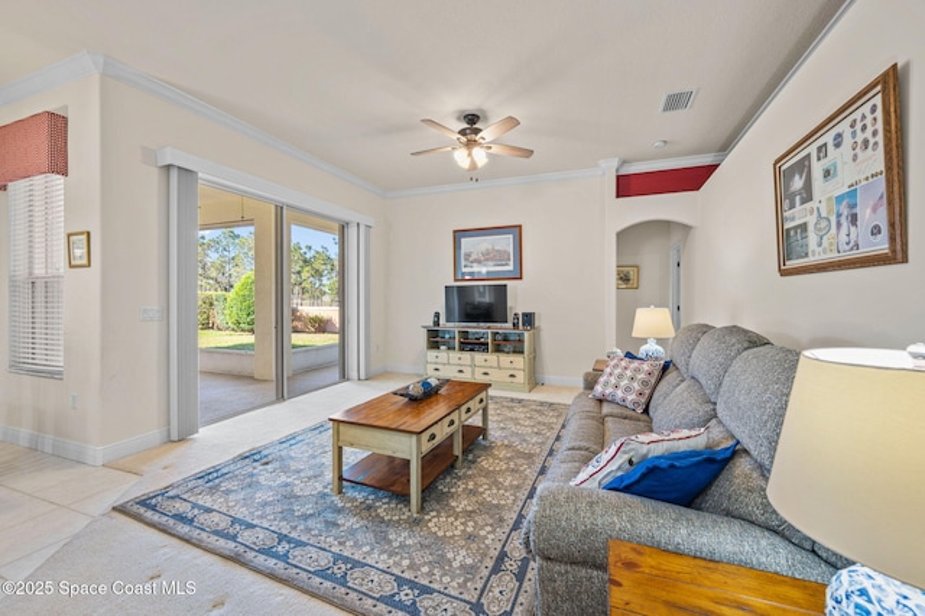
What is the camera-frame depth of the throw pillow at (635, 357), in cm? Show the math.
Edges: (624, 356), (670, 366)
Real size across the line of sight ≈ 36.5 cm
Size in pixels = √((670 − 624)² + (366 − 356)²) = 47 px
Focal length ≈ 380 px
Depth = focal length × real size / size in pixels = 380 × 36.5 / 47 = 295.1 cm
